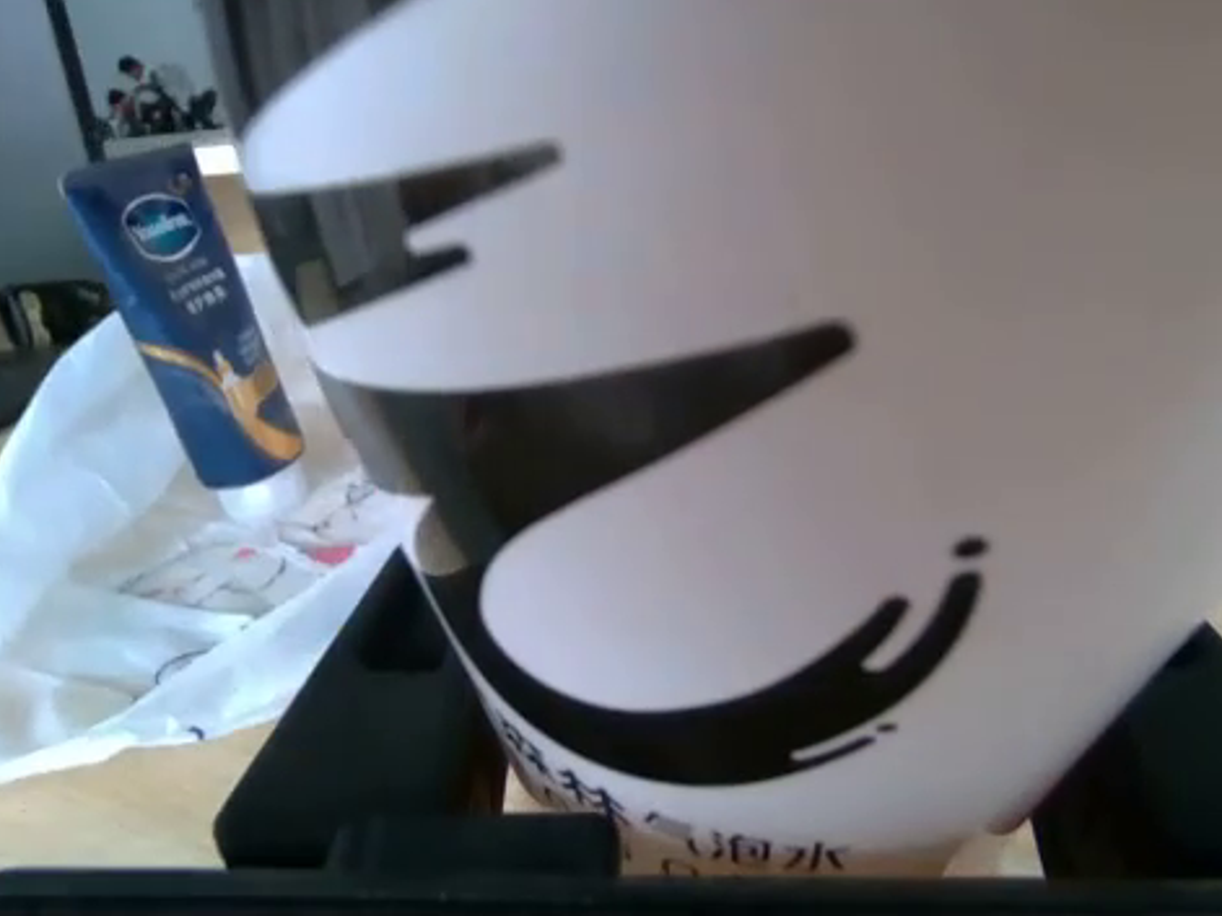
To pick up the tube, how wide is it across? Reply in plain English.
I'd estimate 5.9 cm.

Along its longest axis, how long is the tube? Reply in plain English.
It's about 19.3 cm long.

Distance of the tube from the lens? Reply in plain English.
The depth is 42.2 cm.

